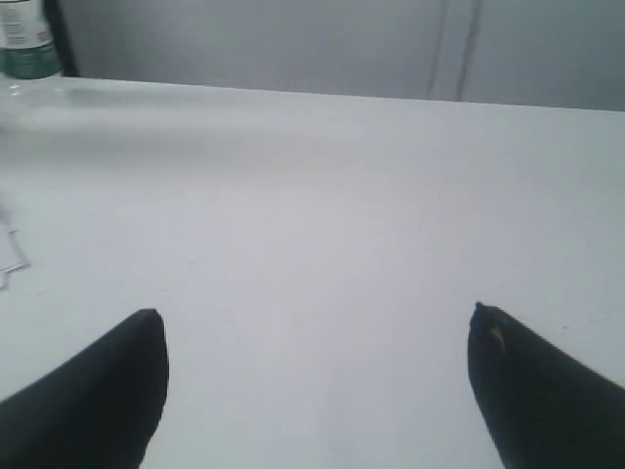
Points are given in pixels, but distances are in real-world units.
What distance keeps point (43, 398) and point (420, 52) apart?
2.360 ft

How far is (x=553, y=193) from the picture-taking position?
1.611ft

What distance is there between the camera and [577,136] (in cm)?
63.9

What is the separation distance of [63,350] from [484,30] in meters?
0.662

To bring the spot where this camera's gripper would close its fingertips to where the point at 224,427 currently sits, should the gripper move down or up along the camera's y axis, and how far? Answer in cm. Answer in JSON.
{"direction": "down", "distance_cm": 7.8}

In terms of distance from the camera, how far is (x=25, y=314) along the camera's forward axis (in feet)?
0.998

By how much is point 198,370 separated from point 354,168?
29.8 cm

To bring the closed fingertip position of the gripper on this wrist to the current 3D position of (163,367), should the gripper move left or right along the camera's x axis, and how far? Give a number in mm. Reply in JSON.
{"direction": "left", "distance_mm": 37}

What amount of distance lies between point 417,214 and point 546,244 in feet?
0.358

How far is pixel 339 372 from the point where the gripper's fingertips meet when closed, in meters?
0.174

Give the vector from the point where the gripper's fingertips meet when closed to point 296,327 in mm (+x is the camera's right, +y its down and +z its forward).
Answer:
(-11, 42, 190)

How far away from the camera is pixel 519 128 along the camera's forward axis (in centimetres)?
65.1

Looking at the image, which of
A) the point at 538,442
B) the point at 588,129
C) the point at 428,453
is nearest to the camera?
the point at 538,442

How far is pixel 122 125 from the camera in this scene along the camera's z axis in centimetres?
57.2

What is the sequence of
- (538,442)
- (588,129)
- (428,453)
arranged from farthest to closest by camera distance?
(588,129), (428,453), (538,442)

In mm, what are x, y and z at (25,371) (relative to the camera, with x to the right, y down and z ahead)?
(-157, 87, 268)

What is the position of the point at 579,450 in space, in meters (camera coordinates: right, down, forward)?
(0.041, 0.037, 0.075)

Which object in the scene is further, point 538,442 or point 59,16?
point 59,16

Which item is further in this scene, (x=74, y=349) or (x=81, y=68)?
(x=81, y=68)

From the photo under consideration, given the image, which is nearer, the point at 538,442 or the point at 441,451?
the point at 538,442

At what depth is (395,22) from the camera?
68.9 centimetres

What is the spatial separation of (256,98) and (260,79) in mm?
71

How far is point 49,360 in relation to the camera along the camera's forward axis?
0.275 metres

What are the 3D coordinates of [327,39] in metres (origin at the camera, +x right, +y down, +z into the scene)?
(0.025, -0.254, 0.708)

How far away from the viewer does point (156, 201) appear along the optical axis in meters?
0.431

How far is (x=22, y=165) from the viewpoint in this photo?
1.541 ft

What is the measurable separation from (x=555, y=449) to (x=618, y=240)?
407 millimetres
